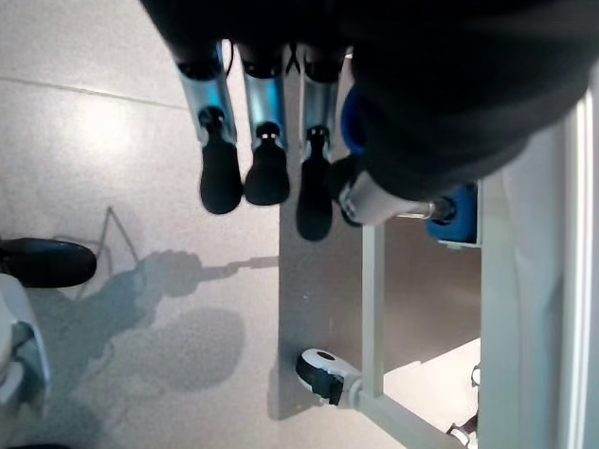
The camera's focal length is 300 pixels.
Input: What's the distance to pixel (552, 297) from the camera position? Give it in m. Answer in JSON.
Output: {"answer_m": 0.211}
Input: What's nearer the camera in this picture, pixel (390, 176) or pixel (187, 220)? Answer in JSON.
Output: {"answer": "pixel (390, 176)"}
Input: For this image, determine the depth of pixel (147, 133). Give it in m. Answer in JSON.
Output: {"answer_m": 0.531}
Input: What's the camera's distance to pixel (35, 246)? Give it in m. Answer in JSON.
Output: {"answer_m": 0.419}
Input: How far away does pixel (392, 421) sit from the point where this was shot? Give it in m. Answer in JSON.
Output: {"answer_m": 0.475}
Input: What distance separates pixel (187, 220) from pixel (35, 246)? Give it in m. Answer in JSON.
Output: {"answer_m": 0.215}
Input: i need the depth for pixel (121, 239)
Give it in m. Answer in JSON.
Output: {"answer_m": 0.502}
